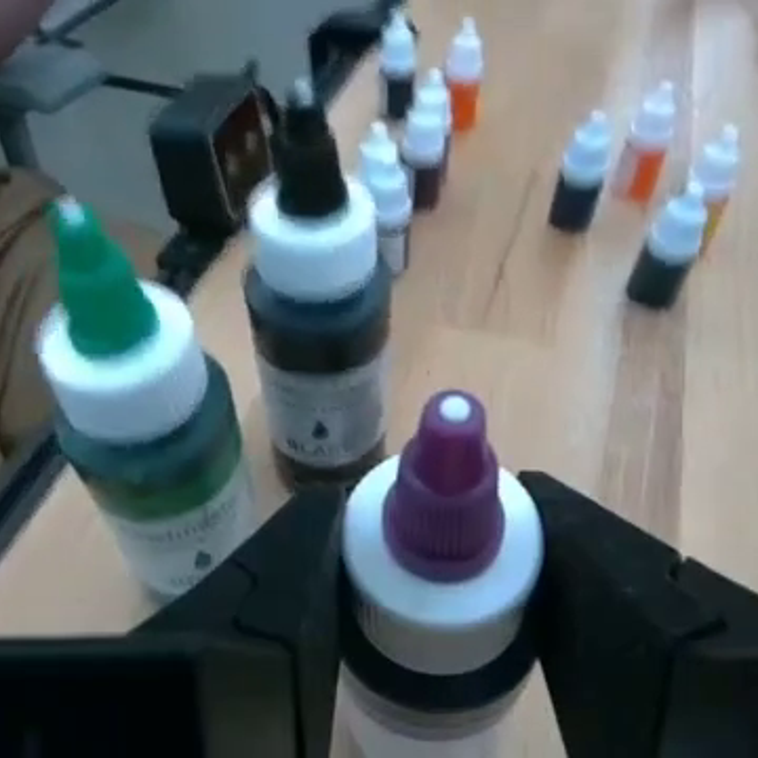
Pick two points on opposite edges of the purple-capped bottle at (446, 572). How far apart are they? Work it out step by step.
Actual span ~ 2.4 cm
Opposite edges: (348, 572), (537, 572)
Apparent span = 537 - 348 = 189 px
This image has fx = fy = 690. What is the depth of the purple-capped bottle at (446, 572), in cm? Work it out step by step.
Depth = focal length * actual span / apparent span = 690 * 2.4 / 189 = 8.8 cm
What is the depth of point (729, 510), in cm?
20.8
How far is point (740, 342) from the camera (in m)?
0.253
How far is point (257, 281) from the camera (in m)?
0.155
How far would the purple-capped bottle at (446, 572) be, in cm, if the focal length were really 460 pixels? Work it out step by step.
Depth = focal length * actual span / apparent span = 460 * 2.4 / 189 = 5.8 cm
